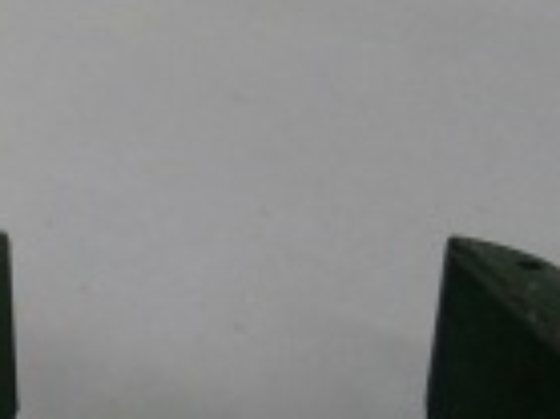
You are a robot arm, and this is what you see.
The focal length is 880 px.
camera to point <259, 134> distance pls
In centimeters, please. It's roughly 17.3 cm from the lens.
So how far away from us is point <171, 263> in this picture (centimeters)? It's about 14.8 cm away.
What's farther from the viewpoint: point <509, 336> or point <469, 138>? The more distant is point <469, 138>.
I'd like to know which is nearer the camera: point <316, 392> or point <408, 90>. Point <316, 392>, it seems.
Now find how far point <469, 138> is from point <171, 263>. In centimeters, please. Just about 6.6 cm.
